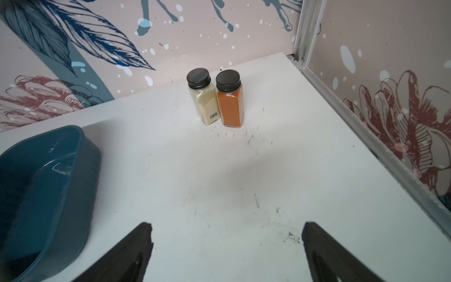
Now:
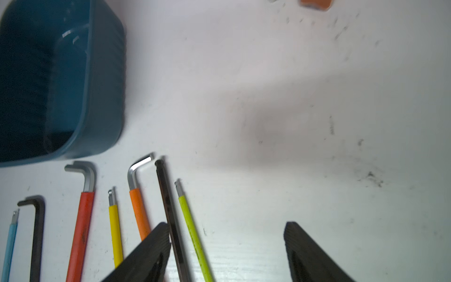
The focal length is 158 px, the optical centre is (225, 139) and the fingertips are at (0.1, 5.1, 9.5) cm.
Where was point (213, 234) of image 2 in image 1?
out of view
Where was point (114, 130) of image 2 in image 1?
[78, 243]
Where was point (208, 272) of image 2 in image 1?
out of view
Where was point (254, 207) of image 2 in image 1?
out of view
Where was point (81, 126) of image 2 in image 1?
[50, 245]
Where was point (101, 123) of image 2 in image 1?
[67, 238]
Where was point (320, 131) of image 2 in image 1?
[249, 207]
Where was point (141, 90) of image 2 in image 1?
[109, 201]
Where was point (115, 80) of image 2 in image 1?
[87, 195]
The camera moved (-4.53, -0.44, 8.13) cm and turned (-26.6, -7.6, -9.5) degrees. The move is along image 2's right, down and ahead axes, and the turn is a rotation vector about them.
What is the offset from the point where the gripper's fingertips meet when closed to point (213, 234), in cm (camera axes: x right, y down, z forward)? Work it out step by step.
In image 1: out of view, so can't triangulate
Depth: about 19.1 cm
Right of the camera: about -1.4 cm
Down from the camera: about 10.6 cm
From the fingertips = (right, down, depth) - fingertips = (-1.4, 10.6, 19.1) - (0.1, 5.1, 9.5) = (-1.5, 5.5, 9.6) cm
Would the fingertips close on that exact spot? no
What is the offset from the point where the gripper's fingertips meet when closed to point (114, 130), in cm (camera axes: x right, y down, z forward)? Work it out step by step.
In image 1: (78, 243)
Lens distortion: small
Without the rotation = (78, 243) rotated by (26.6, 7.6, 9.5) degrees = (122, 135)
Parallax in x = 122 - 114 = 8 px, too small to triangulate
Depth: about 21.5 cm
Right of the camera = (x - centre x) * depth / focal length = (114 - 225) * 21.5 / 158 = -15.1 cm
Down from the camera = (y - centre y) * depth / focal length = (130 - 139) * 21.5 / 158 = -1.2 cm
From the fingertips = (right, down, depth) - fingertips = (-15.1, -1.2, 21.5) - (0.1, 5.1, 9.5) = (-15.2, -6.3, 12.0) cm
Would the fingertips close on that exact spot? no
